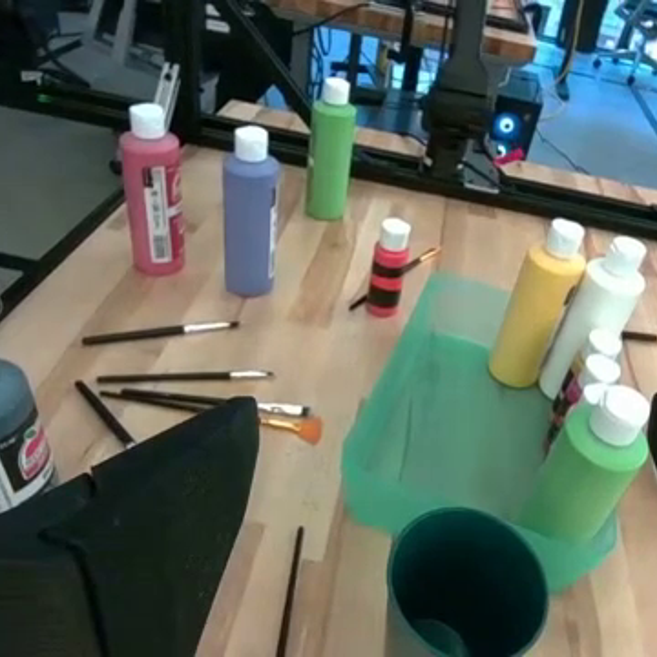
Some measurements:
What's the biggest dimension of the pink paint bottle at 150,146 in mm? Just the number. 163
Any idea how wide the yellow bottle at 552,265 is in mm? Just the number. 42
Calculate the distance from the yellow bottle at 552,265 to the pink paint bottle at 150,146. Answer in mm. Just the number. 359
